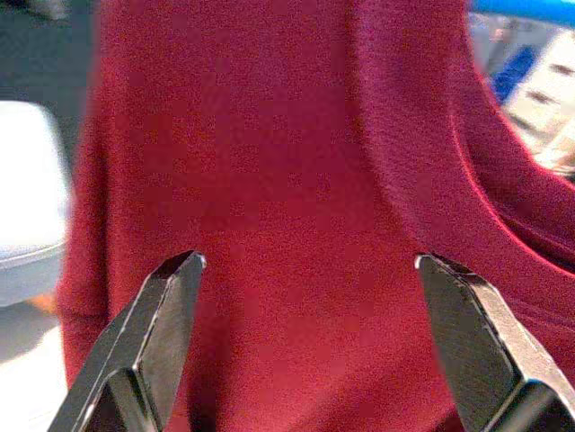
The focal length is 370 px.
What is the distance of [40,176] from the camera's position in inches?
30.88

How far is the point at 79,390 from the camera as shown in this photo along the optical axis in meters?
0.06

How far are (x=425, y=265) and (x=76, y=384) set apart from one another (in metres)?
0.09

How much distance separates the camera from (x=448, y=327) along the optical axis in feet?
0.29

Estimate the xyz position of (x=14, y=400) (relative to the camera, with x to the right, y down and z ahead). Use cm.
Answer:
(-59.7, 40.2, 77.9)

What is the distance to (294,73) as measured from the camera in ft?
0.30

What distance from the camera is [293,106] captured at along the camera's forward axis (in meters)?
0.10

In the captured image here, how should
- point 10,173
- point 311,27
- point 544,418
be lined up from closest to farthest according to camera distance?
point 544,418, point 311,27, point 10,173

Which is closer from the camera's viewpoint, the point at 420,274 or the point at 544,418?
the point at 544,418

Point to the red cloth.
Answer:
(296, 207)

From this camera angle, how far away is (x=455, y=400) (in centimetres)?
8.5

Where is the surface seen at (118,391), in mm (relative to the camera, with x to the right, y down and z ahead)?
(-31, 32, 65)

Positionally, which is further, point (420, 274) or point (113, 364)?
point (420, 274)

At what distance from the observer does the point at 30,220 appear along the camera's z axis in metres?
0.69

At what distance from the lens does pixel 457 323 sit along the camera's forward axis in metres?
0.08

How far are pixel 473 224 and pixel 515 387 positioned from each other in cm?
5.5
